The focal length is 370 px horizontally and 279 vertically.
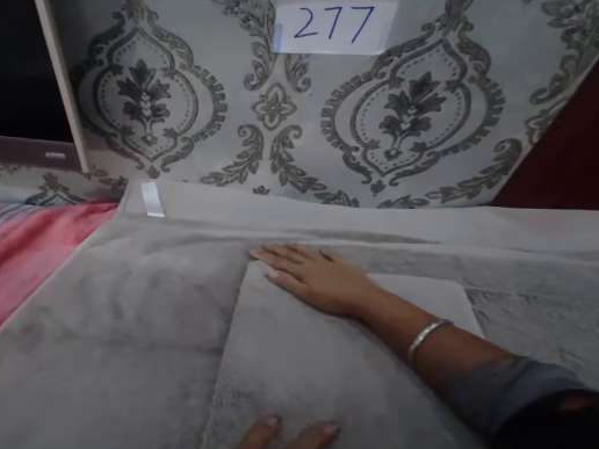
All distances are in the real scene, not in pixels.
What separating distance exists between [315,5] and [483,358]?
1.549ft

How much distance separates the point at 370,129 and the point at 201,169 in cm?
25.2

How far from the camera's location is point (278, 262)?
0.463 meters

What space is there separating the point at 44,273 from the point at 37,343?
127 millimetres

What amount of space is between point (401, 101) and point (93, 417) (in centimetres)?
55.7

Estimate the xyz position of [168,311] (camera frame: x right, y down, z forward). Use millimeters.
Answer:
(-140, 122, 374)

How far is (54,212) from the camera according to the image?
0.472 metres

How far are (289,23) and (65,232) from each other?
1.436 ft

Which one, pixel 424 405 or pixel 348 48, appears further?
pixel 348 48

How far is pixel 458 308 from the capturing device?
0.447 metres

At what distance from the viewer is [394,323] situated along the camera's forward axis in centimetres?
35.6

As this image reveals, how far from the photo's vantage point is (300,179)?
59.1cm

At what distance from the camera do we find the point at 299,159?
56.8 cm

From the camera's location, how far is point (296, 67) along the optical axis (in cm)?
47.0

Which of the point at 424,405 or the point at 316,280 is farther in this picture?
the point at 316,280

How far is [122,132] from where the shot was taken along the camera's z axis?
50.5 centimetres

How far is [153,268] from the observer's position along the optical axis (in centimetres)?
43.5

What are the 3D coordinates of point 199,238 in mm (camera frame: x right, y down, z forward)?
(-142, 26, 505)

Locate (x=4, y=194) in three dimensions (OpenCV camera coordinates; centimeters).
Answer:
(-52.2, -7.1, 57.2)

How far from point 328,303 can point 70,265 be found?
1.037 ft
